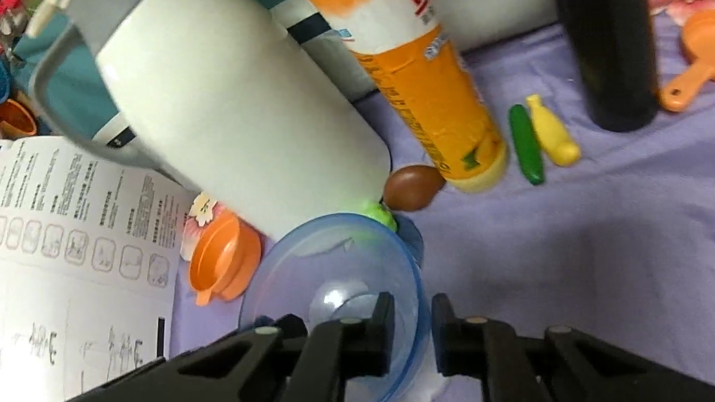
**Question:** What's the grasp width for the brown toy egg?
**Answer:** 4.6 centimeters

